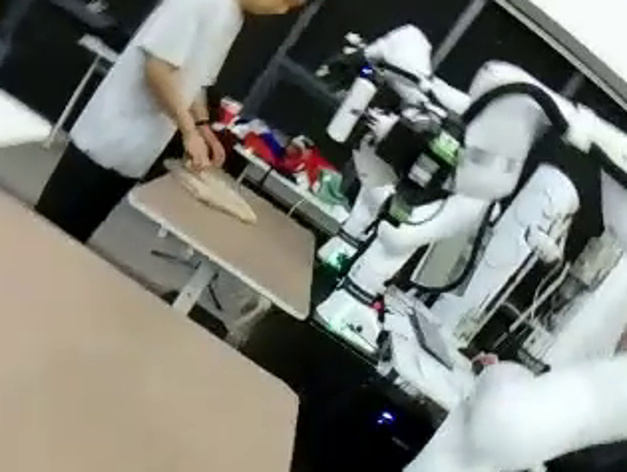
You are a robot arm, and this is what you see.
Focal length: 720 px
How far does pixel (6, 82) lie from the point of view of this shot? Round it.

Relative to the camera, pixel (6, 82) sits at a depth of 525 cm.

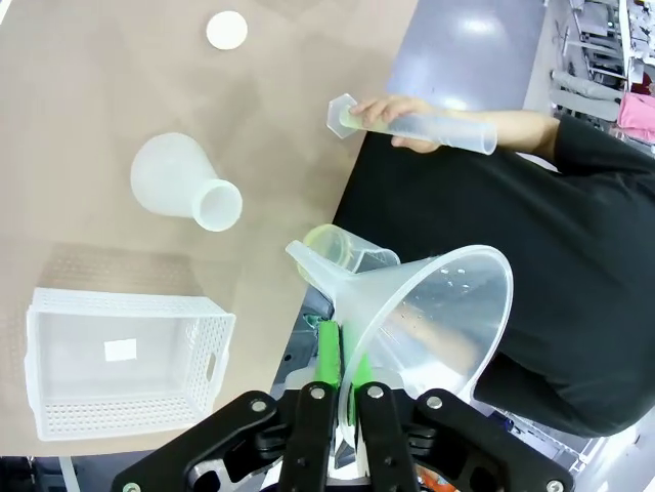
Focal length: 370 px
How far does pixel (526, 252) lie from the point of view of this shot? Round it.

Relative to the camera, pixel (526, 252) sits at a depth of 47 cm.

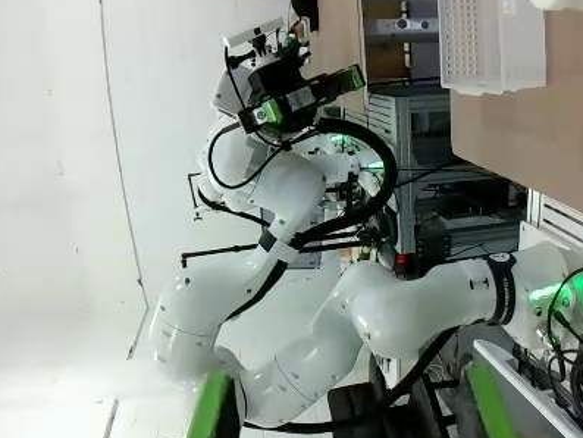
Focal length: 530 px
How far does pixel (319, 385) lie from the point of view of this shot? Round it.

Relative to the camera, pixel (319, 385) sits at a depth of 83 cm.

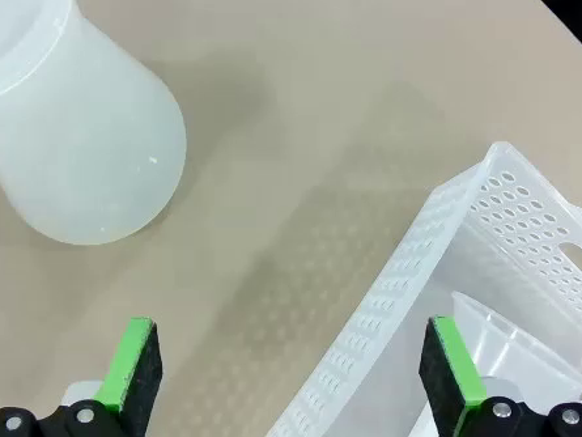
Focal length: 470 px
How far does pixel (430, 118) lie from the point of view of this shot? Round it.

Relative to the camera, pixel (430, 118) sits at a depth of 29 cm.

